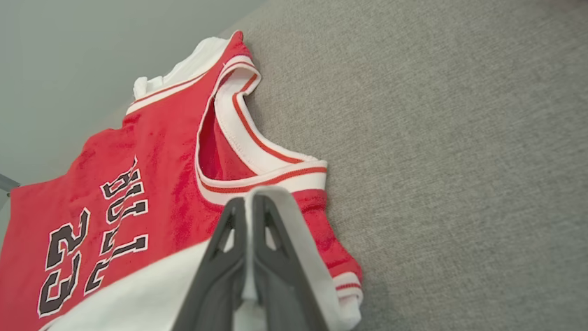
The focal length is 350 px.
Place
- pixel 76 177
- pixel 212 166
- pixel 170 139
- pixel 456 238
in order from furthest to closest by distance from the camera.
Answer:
pixel 76 177, pixel 170 139, pixel 212 166, pixel 456 238

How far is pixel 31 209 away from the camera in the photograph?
375 millimetres

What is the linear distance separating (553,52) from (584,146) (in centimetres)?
5.1

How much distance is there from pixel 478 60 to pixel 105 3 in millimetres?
693

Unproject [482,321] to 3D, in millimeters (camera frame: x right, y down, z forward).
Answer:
(70, 59, 138)

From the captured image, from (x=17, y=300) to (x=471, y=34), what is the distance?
43.3 centimetres

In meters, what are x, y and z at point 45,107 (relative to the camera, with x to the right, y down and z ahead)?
(-0.614, -0.147, 0.778)

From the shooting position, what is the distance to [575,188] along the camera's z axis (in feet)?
0.479

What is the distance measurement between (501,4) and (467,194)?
0.376 ft

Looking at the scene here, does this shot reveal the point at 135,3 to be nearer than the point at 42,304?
No

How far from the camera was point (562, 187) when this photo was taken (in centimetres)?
14.8

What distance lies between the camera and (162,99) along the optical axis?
334mm

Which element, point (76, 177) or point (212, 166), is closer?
point (212, 166)

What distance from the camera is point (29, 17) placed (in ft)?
2.051

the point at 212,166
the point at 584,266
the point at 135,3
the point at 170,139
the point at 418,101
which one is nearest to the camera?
the point at 584,266

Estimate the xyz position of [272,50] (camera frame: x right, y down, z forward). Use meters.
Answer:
(-0.019, -0.098, 0.300)

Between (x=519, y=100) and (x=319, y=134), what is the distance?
0.098 m

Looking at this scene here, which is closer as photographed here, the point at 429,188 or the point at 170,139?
the point at 429,188

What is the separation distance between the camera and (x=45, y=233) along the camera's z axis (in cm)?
33.3

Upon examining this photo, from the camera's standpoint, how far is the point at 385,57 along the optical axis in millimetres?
225

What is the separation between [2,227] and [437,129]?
1.967 feet

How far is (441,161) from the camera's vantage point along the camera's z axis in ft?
0.572

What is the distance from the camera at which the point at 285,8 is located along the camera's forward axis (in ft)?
1.122
